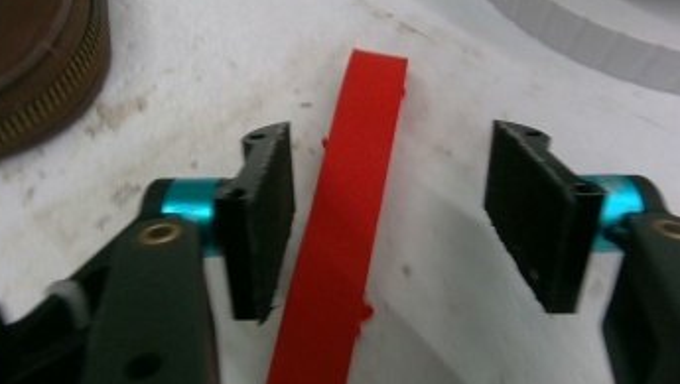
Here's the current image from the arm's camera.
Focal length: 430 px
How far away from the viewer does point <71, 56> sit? about 4.9 in
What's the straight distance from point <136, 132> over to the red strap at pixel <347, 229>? about 3.4 in
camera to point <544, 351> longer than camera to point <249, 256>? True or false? true
